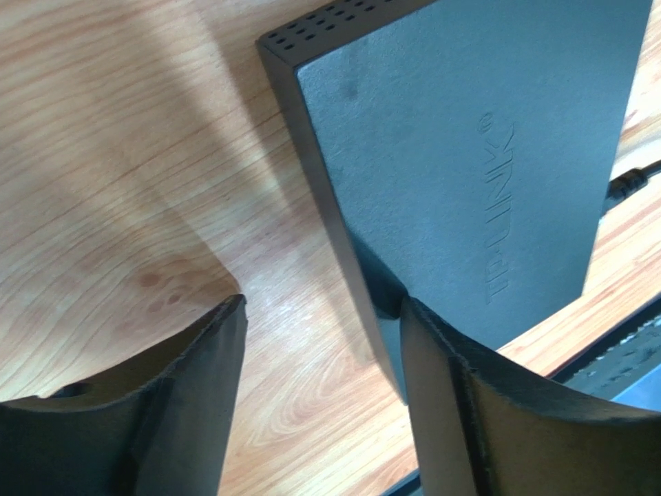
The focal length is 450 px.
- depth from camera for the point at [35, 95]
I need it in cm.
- Estimated at 9.1 cm.
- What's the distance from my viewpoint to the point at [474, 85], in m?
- It's roughly 0.110 m from the lens.
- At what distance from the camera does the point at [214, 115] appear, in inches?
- Depth: 4.3 in.
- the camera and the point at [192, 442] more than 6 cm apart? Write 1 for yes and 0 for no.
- 1
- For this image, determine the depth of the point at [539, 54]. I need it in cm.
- About 11.3 cm from the camera.
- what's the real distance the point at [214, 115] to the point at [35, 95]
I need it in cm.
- roughly 3.8 cm
